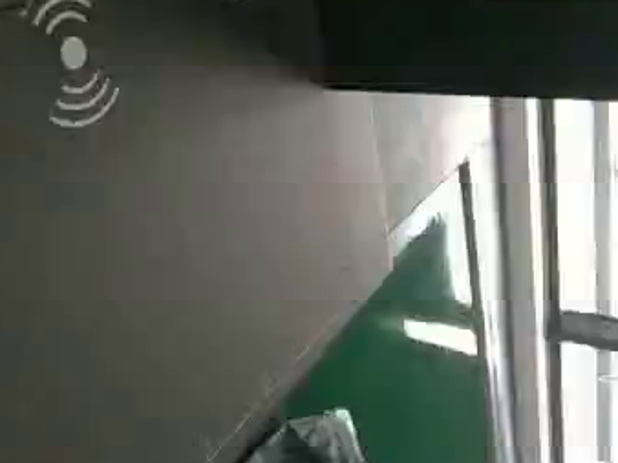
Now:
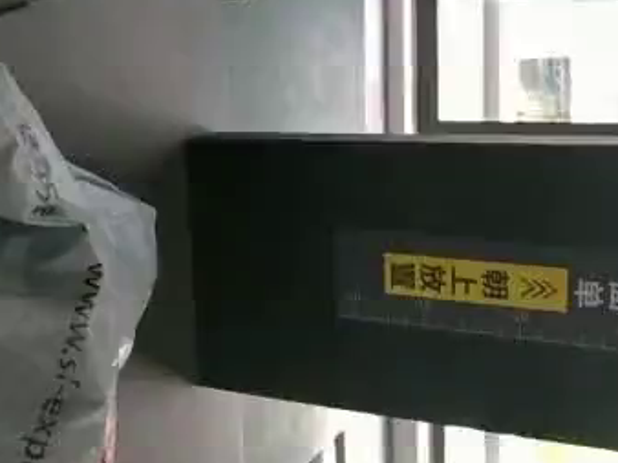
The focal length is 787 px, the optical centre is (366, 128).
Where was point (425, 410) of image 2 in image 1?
[579, 88]
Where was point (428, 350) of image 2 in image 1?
[582, 20]
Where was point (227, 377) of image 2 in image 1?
[353, 79]
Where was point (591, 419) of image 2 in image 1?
out of view
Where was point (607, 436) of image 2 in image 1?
out of view
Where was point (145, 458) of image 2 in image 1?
[281, 160]
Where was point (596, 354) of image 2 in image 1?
out of view
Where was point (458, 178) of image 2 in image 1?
out of view
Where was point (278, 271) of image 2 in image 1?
out of view
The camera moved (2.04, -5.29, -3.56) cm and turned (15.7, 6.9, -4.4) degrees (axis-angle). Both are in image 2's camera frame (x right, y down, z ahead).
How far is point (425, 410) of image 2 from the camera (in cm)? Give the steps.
Same point in image 1: (579, 88)
Lens distortion: small
Without the rotation = (579, 88) rotated by (-15.7, -6.9, 4.4) degrees = (478, 318)
Disparity in y = 318 - 410 = -92 px
Pixels from centre = 318 - 128 = 190 px
Depth = (focal length * move down - pixels from centre * move ahead) / disparity = (787 * (-5.29) - 190 * (-3.56)) / (-92) = (-4163.23 - (-676.4)) / (-92) = -3486.83 / (-92) = 37.9 cm
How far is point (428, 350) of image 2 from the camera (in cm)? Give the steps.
Same point in image 1: (582, 20)
Lens distortion: small
Without the rotation = (582, 20) rotated by (-15.7, -6.9, 4.4) degrees = (482, 250)
Disparity in y = 250 - 350 = -100 px
Pixels from centre = 250 - 128 = 122 px
Depth = (focal length * move down - pixels from centre * move ahead) / disparity = (787 * (-5.29) - 122 * (-3.56)) / (-100) = (-4163.23 - (-434.32)) / (-100) = -3728.91 / (-100) = 37.3 cm
